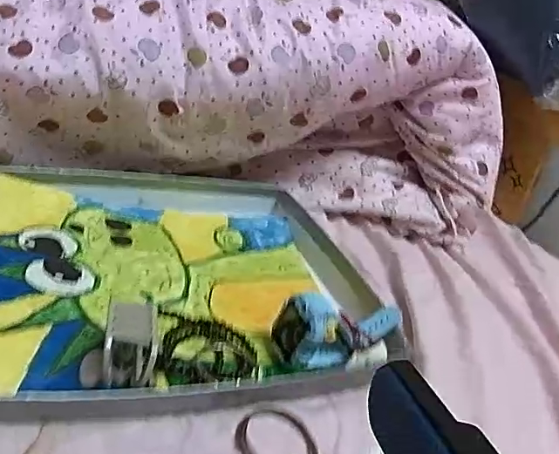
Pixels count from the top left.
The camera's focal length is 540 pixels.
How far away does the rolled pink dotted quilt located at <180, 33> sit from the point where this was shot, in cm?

44 cm

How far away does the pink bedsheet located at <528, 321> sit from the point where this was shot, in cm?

51 cm

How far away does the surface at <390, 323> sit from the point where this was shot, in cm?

42 cm

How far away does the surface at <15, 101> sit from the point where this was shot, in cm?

39 cm

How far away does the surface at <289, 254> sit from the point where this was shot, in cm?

52 cm

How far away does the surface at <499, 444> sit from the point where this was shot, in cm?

36 cm

